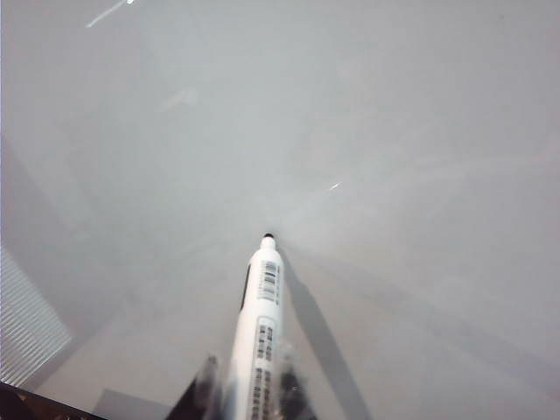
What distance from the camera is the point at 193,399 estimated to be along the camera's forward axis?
0.272 ft

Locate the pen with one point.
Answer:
(260, 327)
